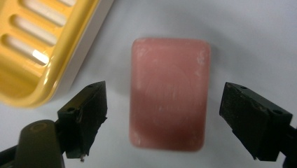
In the real world, how wide is the pink soap bar near (x=168, y=94)? Report lengths in mm. Leave out the unit.
=> 51
Tell me how long the pink soap bar near (x=168, y=94) is, end to end. Report lengths in mm. Leave out the unit.
=> 75
